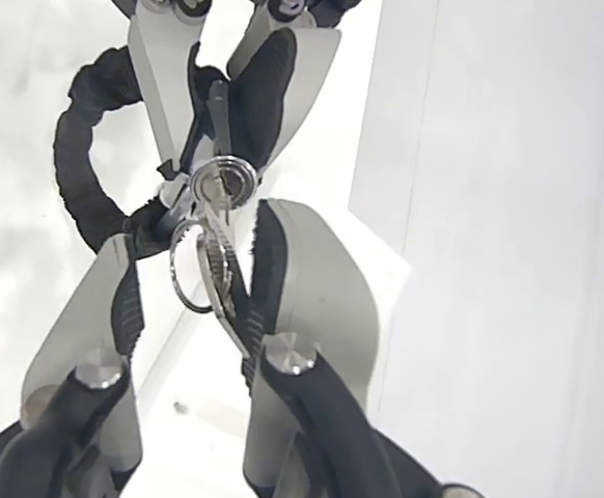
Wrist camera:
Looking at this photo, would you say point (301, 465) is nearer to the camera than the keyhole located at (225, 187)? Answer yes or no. yes
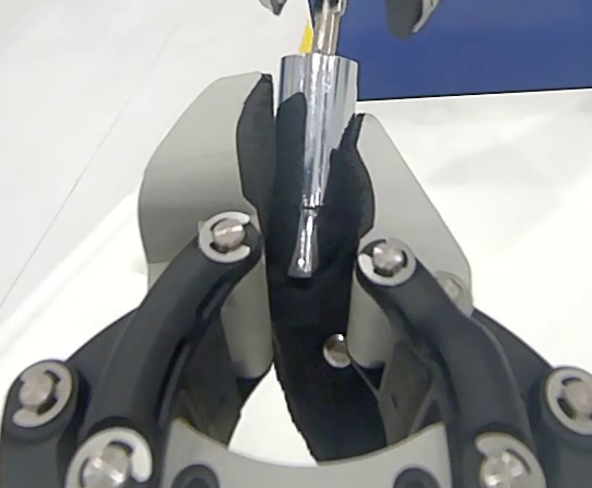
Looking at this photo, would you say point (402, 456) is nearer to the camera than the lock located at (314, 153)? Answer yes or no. yes
